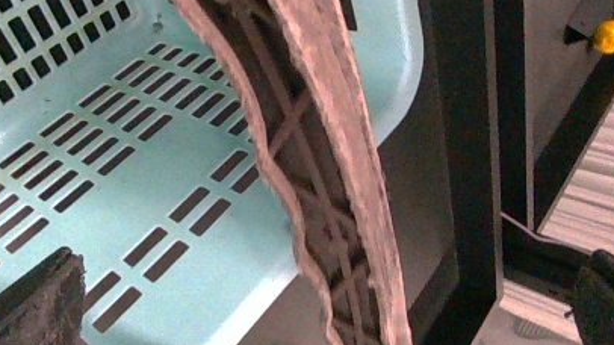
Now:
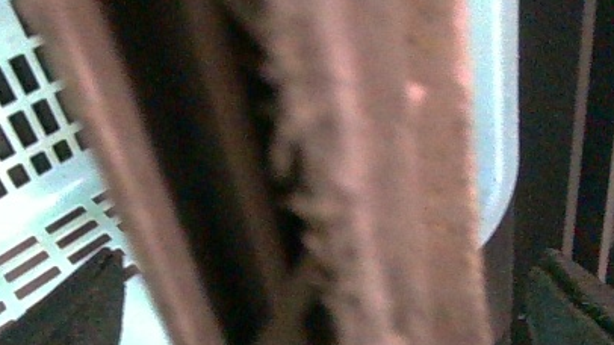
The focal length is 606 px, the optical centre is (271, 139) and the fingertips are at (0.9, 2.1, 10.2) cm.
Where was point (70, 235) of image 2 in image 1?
[23, 166]
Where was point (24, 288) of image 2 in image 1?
out of view
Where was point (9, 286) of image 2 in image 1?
out of view
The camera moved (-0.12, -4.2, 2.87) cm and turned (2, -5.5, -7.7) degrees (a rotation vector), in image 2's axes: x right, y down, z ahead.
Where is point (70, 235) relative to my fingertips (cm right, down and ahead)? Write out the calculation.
Same point in image 1: (23, 166)
Lens distortion: small
With the camera's turn undone = (23, 166) rotated by (-2, 5.5, 7.7) degrees = (85, 157)
Disparity in y = 157 - 235 = -78 px
Pixels from centre = 157 - 139 = 18 px
Depth = (focal length · move down - pixels from centre · move ahead) / disparity = (606 · (-4.2) - 18 · 2.87) / (-78) = (-2545.2 - 51.66) / (-78) = -2596.86 / (-78) = 33.3 cm
Right of the camera = (x - centre x) · depth / focal length = (70 - 271) · 33.3 / 606 = -11.0 cm
Down from the camera = (y - centre y) · depth / focal length = (235 - 139) · 33.3 / 606 = 5.3 cm
Offset = (right, down, depth) - fingertips = (-11.0, 5.3, 33.3) - (0.9, 2.1, 10.2) = (-11.9, 3.2, 23.1) cm
Is that point where the fingertips would close? no
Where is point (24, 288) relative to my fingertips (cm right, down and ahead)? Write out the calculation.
Same point in image 1: out of view, so can't triangulate
Depth ≈ 31.5 cm
Right of the camera = (x - centre x) · depth / focal length = (24 - 271) · 31.5 / 606 = -12.8 cm
Down from the camera = (y - centre y) · depth / focal length = (288 - 139) · 31.5 / 606 = 7.7 cm
Offset = (right, down, depth) - fingertips = (-12.8, 7.7, 31.5) - (0.9, 2.1, 10.2) = (-13.7, 5.6, 21.3) cm
Is that point where the fingertips would close? no
